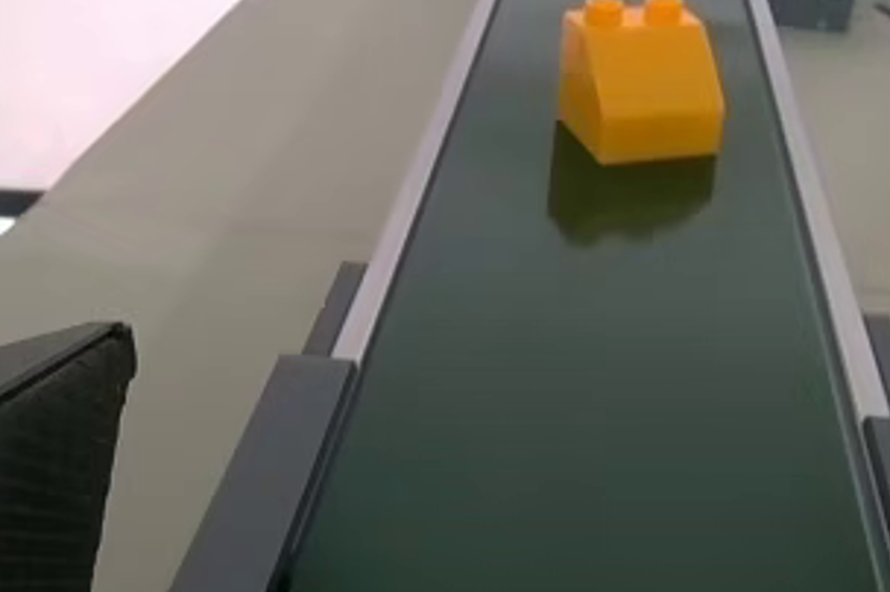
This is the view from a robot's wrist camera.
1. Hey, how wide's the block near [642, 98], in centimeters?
approx. 3.7 centimeters
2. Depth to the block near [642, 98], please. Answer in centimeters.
approx. 26.5 centimeters
